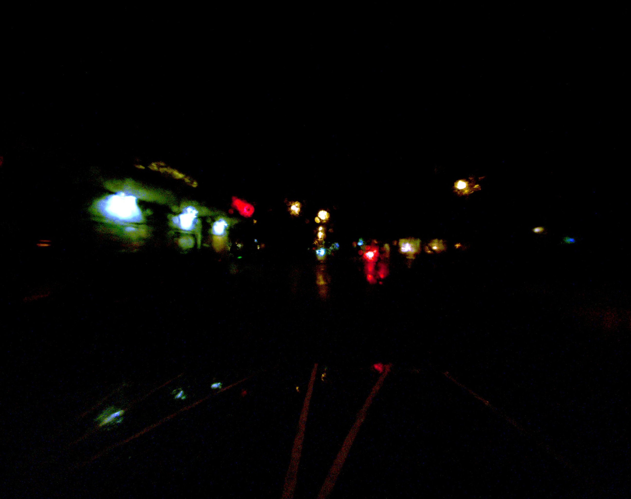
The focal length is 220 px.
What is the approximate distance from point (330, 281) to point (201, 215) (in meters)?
8.14

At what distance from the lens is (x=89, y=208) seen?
7.00 meters

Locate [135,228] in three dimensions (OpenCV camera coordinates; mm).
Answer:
(-7104, -903, 8684)

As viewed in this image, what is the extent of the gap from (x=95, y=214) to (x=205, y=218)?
20.7ft

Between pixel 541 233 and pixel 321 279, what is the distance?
9858 mm

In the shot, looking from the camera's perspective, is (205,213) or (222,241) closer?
(205,213)

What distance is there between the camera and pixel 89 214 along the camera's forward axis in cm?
699

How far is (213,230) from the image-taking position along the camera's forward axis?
15.1 meters

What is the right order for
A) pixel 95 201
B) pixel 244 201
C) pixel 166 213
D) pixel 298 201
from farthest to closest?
pixel 298 201
pixel 244 201
pixel 166 213
pixel 95 201

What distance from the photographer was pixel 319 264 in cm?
2189

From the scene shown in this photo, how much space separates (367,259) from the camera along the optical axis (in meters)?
25.8

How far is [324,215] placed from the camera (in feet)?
162

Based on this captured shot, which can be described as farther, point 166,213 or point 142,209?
point 166,213

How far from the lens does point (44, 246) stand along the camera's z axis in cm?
601

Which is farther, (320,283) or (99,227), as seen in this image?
(320,283)

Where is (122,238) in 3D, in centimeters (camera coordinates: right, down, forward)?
(-713, -49, 814)

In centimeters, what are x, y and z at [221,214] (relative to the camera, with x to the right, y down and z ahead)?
(-541, -210, 1255)

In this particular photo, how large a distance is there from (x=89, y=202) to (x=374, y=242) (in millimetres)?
35111

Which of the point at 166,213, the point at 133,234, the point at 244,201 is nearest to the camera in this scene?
the point at 133,234

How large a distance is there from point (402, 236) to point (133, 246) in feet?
100

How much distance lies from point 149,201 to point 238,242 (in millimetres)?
46288

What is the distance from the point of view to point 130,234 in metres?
8.48

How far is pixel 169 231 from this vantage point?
10.7m
